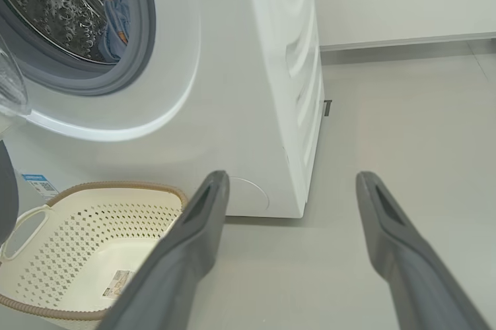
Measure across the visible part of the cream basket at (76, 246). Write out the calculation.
Actual span: about 24.4 cm
Endpoints: (27, 313), (124, 182)
Apparent span = sqrt((124 - 27)^2 + (313 - 182)^2) = 163 px
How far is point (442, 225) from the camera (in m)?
0.58
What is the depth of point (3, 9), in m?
0.50
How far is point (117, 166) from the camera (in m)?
0.59
